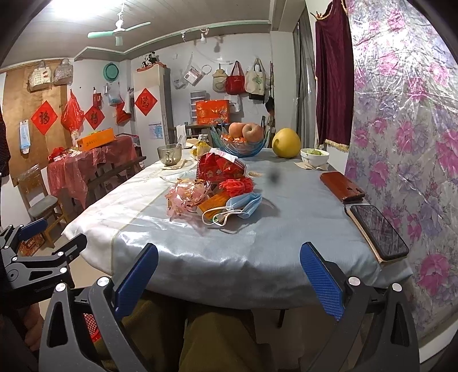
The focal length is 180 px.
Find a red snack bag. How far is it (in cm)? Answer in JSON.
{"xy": [219, 169], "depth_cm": 34.9}
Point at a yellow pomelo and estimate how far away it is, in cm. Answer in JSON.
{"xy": [286, 143], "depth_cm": 66.6}
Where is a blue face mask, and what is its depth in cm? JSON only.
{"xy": [245, 205], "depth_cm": 33.5}
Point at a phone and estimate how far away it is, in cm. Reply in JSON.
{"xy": [378, 232], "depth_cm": 22.2}
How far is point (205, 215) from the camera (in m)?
0.322
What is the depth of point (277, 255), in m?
0.238
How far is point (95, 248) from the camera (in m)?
0.266
